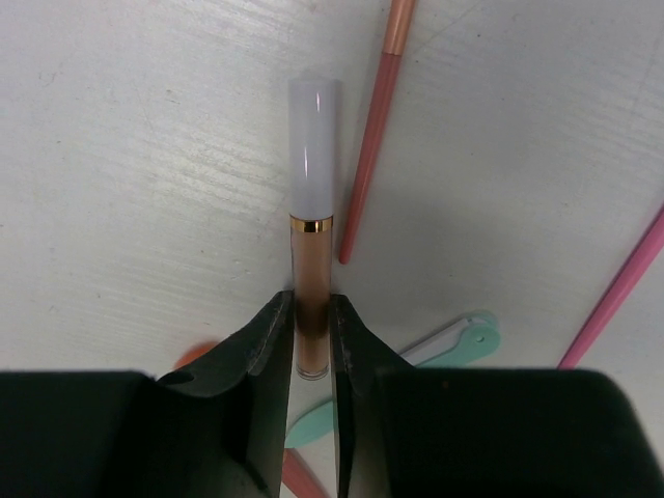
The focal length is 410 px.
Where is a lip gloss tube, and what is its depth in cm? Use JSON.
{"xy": [312, 95], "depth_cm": 11.3}
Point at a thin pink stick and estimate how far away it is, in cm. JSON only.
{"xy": [648, 248], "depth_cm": 13.2}
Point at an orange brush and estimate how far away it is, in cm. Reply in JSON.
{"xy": [375, 137], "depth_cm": 12.0}
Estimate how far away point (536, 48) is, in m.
0.108
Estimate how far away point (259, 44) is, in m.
0.110
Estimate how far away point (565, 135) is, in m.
0.118
